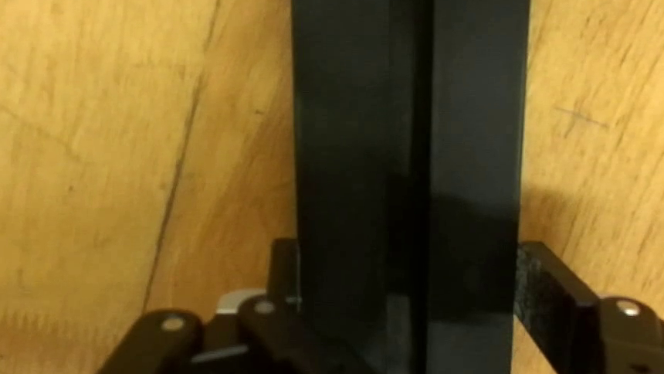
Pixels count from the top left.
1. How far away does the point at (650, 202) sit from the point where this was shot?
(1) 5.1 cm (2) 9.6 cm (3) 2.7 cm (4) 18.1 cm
(4)
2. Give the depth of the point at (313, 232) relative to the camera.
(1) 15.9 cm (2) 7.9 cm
(1)
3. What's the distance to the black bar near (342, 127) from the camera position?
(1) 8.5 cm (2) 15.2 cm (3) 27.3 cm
(2)
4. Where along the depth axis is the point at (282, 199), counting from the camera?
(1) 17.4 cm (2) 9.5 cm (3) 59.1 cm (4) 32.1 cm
(1)
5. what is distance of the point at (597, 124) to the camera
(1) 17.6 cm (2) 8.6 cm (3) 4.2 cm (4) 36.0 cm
(1)
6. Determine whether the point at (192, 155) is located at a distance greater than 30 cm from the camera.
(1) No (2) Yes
(1)
